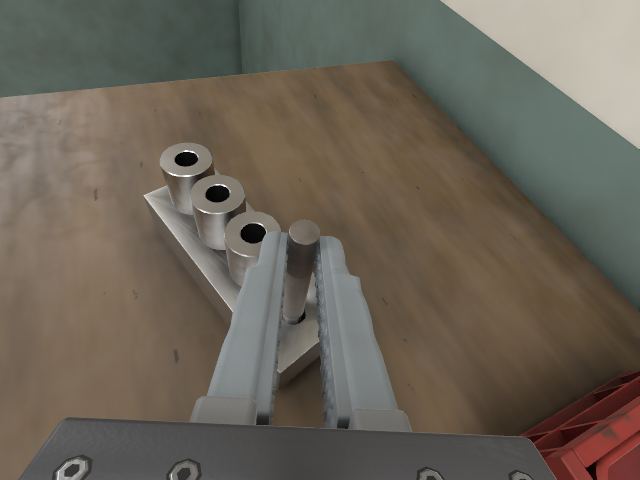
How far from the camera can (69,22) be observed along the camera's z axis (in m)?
1.094

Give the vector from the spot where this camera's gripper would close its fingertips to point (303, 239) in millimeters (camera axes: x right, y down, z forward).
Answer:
(2, -5, -18)

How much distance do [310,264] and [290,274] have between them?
0.54 inches

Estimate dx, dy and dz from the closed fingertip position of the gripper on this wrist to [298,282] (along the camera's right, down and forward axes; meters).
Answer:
(-0.002, 0.017, 0.007)

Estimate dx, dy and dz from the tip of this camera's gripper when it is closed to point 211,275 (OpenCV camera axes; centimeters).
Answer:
(-6.3, 1.9, 6.2)

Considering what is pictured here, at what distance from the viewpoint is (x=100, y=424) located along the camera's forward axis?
0.180 feet

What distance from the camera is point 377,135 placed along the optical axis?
418mm

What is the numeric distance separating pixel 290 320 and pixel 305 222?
8.5cm

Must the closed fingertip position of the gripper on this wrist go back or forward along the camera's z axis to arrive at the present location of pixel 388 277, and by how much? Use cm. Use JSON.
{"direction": "forward", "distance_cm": 13.3}

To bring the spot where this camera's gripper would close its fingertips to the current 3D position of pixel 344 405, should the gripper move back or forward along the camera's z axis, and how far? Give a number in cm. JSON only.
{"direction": "back", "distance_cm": 9.1}

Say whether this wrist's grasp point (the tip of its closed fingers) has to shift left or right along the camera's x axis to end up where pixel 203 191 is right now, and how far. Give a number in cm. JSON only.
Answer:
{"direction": "left", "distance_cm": 6.5}

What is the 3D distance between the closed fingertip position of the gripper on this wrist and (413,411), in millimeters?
153

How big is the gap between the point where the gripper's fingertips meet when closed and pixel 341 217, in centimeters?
17.1

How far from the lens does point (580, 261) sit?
0.340 meters

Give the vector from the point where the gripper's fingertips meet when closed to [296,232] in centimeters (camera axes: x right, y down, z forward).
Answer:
(-0.1, -0.8, -1.7)

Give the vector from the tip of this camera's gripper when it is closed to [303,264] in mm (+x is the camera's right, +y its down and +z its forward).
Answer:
(1, 7, -6)

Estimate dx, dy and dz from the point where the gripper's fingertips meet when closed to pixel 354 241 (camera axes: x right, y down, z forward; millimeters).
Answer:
(41, -3, 151)

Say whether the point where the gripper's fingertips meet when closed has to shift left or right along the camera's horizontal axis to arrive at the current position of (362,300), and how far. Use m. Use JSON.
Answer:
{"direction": "right", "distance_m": 0.023}

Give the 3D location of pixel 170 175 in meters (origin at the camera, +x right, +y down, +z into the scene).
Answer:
(-0.098, -0.042, 0.226)
